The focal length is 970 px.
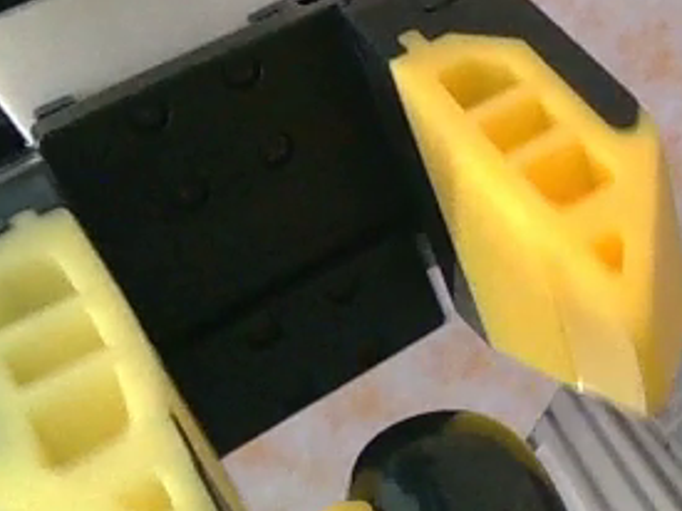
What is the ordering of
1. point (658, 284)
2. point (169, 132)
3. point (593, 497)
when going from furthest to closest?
point (593, 497) > point (169, 132) > point (658, 284)

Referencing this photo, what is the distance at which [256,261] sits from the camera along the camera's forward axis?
169 mm

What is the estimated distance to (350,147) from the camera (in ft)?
0.548

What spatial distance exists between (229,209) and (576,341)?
0.068m

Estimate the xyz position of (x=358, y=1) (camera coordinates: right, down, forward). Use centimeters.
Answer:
(0.3, -4.3, 16.3)

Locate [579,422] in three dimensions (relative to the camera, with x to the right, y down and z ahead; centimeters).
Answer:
(19.2, 13.6, 77.1)

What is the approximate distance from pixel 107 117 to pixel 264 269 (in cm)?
3.5

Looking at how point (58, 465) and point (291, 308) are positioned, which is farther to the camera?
point (291, 308)

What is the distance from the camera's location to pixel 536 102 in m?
0.135

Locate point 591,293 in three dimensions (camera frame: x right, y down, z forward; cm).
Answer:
(3.0, 0.5, 11.2)

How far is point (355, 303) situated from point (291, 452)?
649mm

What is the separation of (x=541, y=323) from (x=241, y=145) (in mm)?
61

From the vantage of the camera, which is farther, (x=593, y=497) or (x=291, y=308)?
(x=593, y=497)

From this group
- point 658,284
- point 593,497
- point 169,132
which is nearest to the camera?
point 658,284

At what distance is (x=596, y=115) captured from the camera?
0.429 feet

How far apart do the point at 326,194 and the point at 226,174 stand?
1.7 cm

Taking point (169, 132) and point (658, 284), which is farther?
point (169, 132)

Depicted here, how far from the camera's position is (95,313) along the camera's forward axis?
0.124 metres

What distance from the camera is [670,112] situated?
73.9 centimetres

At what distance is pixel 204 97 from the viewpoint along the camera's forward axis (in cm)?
15.8

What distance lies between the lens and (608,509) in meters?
0.690

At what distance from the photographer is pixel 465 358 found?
799mm
